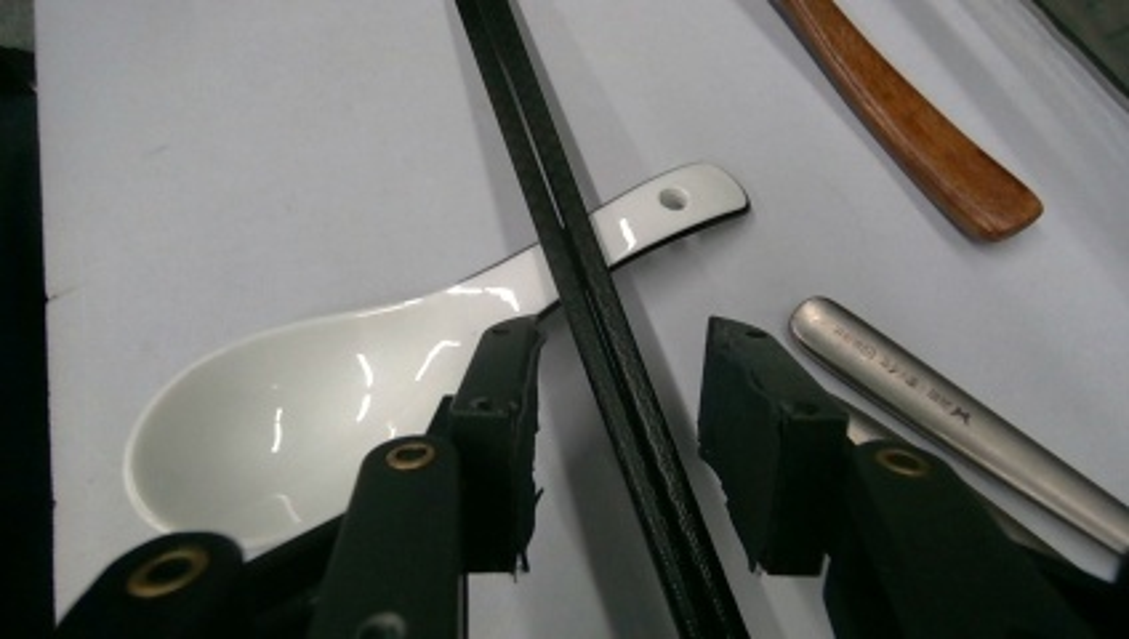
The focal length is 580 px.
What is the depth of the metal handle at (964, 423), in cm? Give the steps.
True span ≈ 1.1 cm
Endpoints: (949, 446), (980, 402)
Span in pixels = √((980 - 949)² + (446 - 402)²) = 54 px
Depth = focal length · true span / span in pixels = 580 · 1.1 / 54 = 11.8 cm
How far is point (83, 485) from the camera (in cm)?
12.3
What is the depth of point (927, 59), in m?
0.147
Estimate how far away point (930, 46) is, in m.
0.148
